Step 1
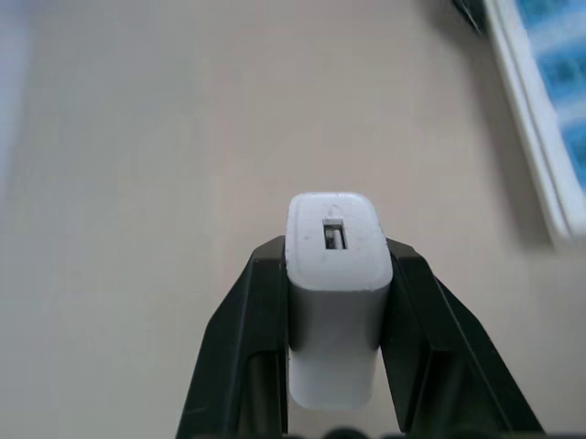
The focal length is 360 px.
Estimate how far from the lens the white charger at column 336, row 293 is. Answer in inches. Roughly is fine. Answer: Approximately 3 inches
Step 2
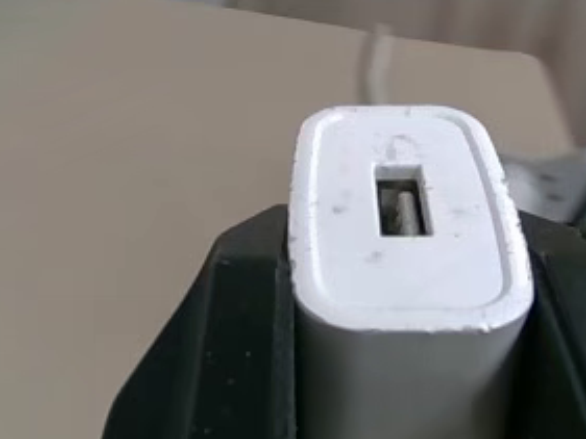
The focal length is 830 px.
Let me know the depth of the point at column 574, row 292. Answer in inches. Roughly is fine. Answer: Approximately 3 inches
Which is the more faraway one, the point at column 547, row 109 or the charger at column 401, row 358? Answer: The point at column 547, row 109
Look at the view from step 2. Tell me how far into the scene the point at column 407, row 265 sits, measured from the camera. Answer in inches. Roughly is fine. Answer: Approximately 3 inches
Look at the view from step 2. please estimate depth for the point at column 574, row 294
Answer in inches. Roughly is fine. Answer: Approximately 3 inches
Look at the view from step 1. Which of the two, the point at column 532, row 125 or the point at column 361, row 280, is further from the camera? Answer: The point at column 532, row 125
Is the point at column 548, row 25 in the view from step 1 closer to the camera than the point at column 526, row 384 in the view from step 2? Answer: No
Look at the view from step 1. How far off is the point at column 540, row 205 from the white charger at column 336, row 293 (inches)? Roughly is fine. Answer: Approximately 6 inches
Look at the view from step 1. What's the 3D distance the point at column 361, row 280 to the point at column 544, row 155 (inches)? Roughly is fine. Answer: Approximately 6 inches
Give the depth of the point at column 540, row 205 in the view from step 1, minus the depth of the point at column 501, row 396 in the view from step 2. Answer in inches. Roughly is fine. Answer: 4 inches
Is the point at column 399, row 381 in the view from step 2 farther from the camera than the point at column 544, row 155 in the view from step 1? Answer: No
